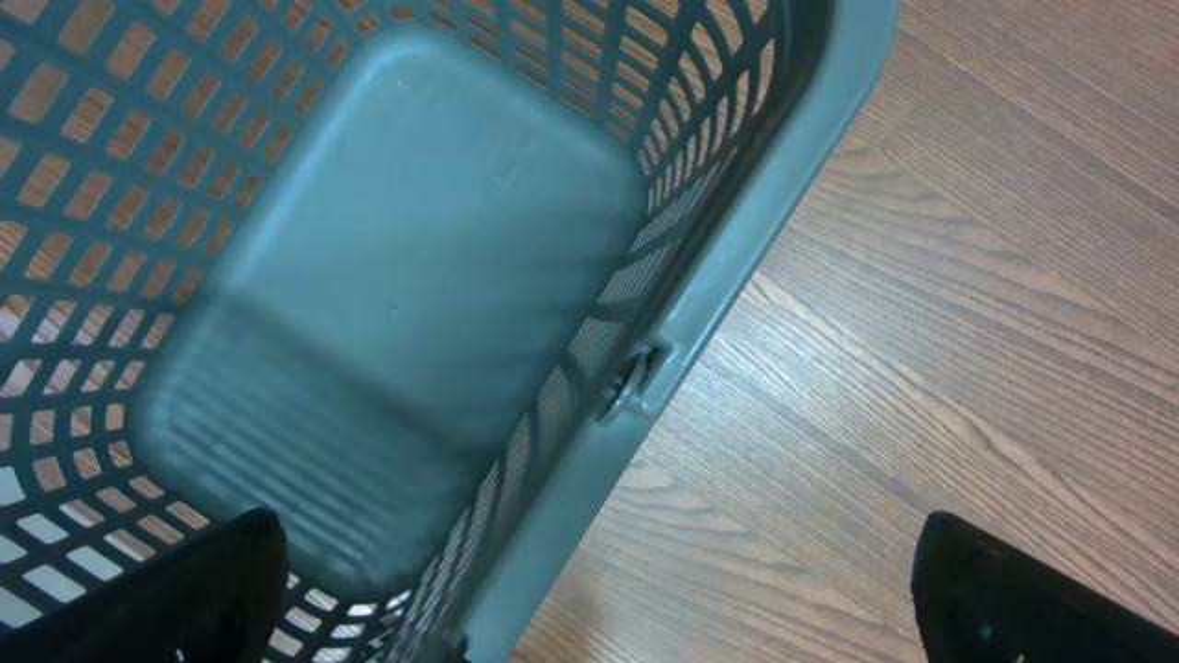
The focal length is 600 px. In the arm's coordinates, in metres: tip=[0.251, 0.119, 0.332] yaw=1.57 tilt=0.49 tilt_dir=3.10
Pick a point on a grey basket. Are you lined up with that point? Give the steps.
Grey basket: at (476, 183)
Spot straight below the gripper: (582, 464)
Gap right in the picture ≈ -0.074 m
Gap up in the picture ≈ 0.148 m
Picture right, in the arm's axes = (cos(yaw), sin(yaw)) = (cos(1.57), sin(1.57)) = (0.001, 1.000)
Picture up, in the arm's axes = (-sin(yaw), cos(yaw)) = (-1.000, 0.001)
Move = gap right * picture right + gap up * picture up = -0.074 * (0.001, 1.000) + 0.148 * (-1.000, 0.001) = (-0.148, -0.074) m
Target = tip + move = (0.251, 0.119) + (-0.148, -0.074) = (0.103, 0.045) m
Distance to move = sqrt((-0.148)^2 + (-0.074)^2) = 0.165 m
Lined up (within 0.02 m)? 0.165 >= 0.02, so no
